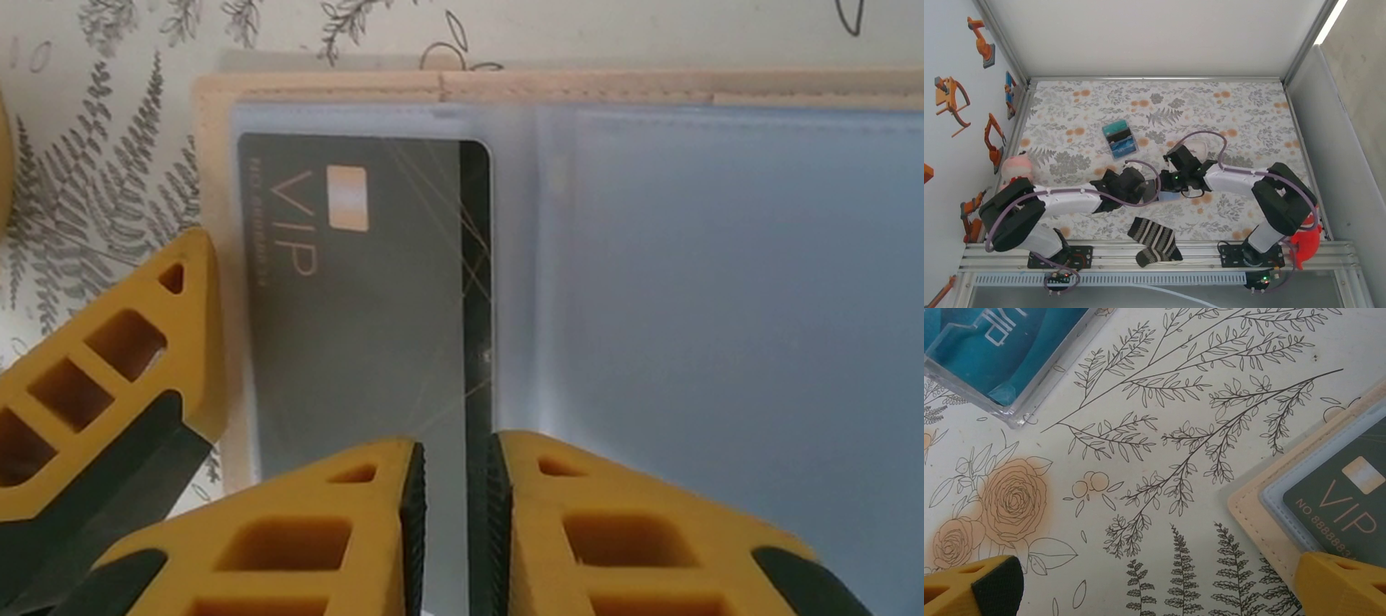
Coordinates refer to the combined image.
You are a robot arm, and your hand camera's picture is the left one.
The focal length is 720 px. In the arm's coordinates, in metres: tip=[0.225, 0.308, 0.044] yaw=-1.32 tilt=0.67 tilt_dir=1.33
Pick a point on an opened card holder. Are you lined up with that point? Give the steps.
Opened card holder: at (743, 316)
Where the gripper would land, going straight down: (545, 403)
Offset right in the image ~ 0.029 m
Offset up in the image ~ 0.019 m
Image right, in the arm's axes = (cos(yaw), sin(yaw)) = (cos(-1.32), sin(-1.32)) = (0.248, -0.969)
Image up, in the arm's axes = (-sin(yaw), cos(yaw)) = (0.969, 0.248)
Move = offset right * image right + offset up * image up = 0.029 * (0.248, -0.969) + 0.019 * (0.969, 0.248) = (0.026, -0.023) m
Target = tip + move = (0.225, 0.308) + (0.026, -0.023) = (0.251, 0.285) m
Length of the move = sqrt(0.026**2 + (-0.023)**2) = 0.035 m
Lined up (within 0.02 m)? 0.035 >= 0.02, so no
